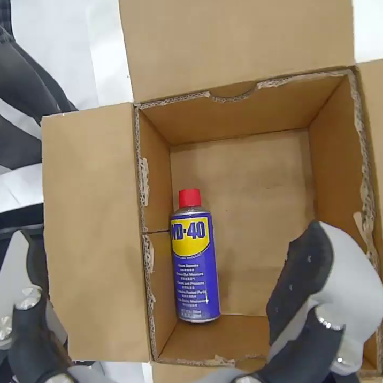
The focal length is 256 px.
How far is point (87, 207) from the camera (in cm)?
30.1
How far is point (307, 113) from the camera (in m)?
0.330
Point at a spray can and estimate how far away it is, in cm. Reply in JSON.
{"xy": [196, 262], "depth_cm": 36.3}
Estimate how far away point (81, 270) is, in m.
0.303
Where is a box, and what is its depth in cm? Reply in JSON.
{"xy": [238, 16], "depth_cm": 25.1}
